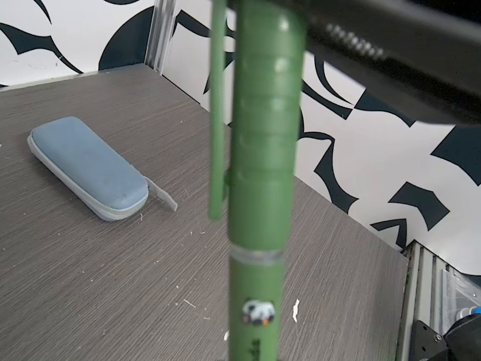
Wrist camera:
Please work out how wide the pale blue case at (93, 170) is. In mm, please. I'd estimate 78 mm.
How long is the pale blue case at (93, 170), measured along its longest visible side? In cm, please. About 17.7 cm.
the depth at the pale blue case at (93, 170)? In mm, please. Around 412 mm.
